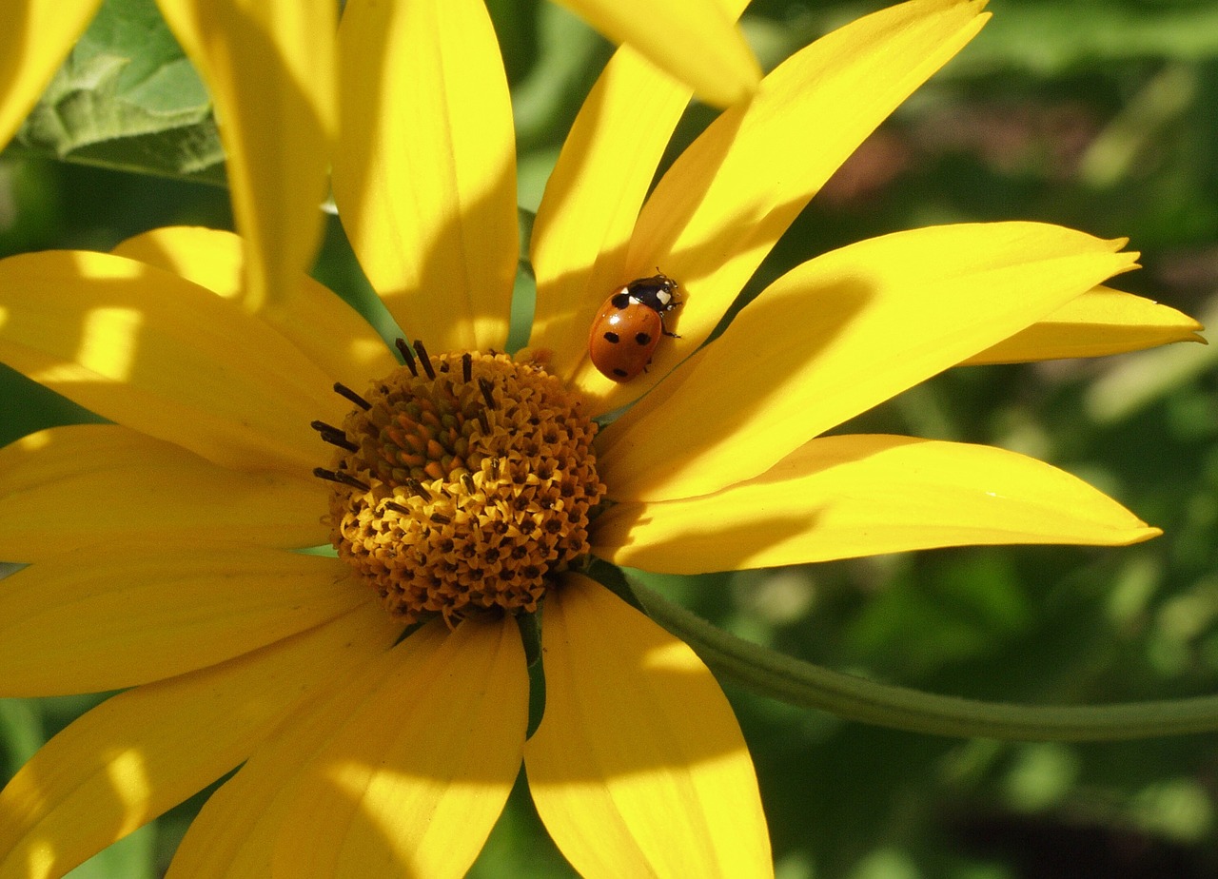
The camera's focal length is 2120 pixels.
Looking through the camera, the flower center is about 5 in away.
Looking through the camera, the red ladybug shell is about 5 in away.
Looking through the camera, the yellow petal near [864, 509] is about 5 in away.
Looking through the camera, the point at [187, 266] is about 6 in away.
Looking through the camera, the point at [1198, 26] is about 7 in away.
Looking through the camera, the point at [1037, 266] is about 5 in away.
